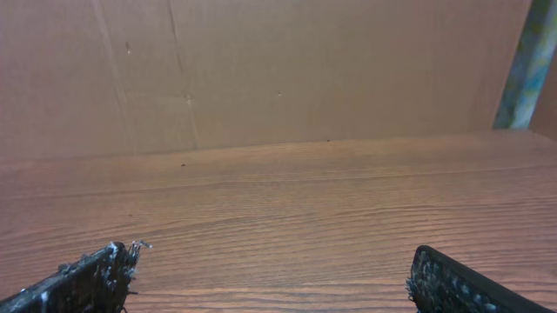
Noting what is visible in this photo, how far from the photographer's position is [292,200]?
44.0 centimetres

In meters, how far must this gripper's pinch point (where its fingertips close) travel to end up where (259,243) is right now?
0.276

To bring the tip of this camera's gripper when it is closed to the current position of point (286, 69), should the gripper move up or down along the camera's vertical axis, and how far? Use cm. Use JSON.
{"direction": "up", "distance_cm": 21.0}

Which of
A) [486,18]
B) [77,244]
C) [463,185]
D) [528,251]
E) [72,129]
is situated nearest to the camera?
[528,251]

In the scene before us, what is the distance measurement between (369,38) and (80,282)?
0.595 m

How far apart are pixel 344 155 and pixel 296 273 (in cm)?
30.6

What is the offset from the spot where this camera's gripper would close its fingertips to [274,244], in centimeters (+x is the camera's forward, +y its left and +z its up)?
(26.2, 0.2, -7.9)

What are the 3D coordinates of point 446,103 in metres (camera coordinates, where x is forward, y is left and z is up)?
(0.607, -0.369, 0.111)

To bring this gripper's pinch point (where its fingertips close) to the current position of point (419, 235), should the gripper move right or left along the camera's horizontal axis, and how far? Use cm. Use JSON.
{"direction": "right", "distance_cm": 18.0}

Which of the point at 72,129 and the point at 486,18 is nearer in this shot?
the point at 486,18

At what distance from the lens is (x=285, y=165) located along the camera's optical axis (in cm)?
54.4

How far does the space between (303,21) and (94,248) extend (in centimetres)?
50.8

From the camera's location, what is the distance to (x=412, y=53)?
56.2 centimetres

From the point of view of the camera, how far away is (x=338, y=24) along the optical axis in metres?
0.540

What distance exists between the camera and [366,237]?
355 millimetres

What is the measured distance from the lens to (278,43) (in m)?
0.555

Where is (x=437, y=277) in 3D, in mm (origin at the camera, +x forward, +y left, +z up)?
(80, -46, -35)

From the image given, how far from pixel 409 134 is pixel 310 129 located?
0.226 metres

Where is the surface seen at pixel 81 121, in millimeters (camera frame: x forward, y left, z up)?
(619, 430, 75)

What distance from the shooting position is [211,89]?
593mm

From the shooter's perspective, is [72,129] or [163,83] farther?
[72,129]

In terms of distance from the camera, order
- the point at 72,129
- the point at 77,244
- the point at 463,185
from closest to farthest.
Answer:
the point at 77,244, the point at 463,185, the point at 72,129

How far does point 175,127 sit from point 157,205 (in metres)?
0.227

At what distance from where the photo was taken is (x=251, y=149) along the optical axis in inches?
24.39

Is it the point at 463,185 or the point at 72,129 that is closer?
the point at 463,185

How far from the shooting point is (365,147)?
23.31 inches

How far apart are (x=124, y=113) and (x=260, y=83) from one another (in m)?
0.305
